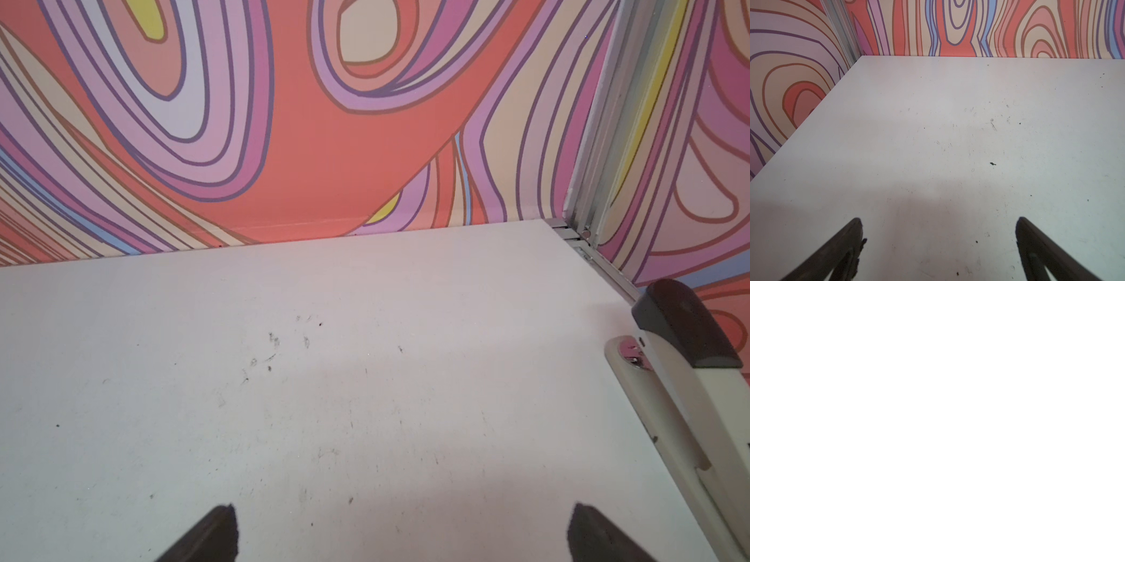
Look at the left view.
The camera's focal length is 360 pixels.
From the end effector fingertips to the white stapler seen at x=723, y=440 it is 17.0 centimeters.
